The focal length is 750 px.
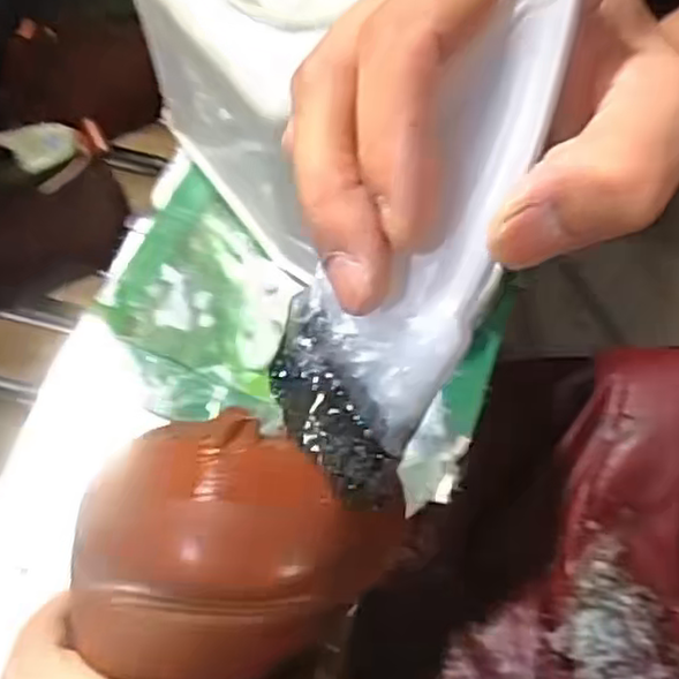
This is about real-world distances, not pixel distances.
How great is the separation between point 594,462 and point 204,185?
331 mm

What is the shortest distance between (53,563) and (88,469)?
48mm

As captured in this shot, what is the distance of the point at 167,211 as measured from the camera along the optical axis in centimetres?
50.5

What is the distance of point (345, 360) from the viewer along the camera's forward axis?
7.21 inches

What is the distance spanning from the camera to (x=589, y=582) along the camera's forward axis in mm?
515

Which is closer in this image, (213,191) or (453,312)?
(453,312)

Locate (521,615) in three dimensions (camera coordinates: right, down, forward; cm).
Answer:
(12.6, 18.1, 52.6)

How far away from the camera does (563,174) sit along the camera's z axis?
15.0cm

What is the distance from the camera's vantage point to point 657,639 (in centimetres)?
48.3

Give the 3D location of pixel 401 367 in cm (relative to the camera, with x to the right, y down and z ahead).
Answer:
(1.5, 0.5, 17.6)

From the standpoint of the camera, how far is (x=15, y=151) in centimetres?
45.6

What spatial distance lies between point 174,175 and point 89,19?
4.55 inches

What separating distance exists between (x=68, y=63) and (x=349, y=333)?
41.8cm

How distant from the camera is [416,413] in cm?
18.1

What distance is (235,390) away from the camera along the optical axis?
46.2 centimetres

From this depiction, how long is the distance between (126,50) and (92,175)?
0.10 m

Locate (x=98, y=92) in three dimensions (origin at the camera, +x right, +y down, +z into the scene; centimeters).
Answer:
(-16.7, -17.8, 53.7)

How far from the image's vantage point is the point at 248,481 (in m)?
0.17

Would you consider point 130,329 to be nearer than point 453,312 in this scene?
No
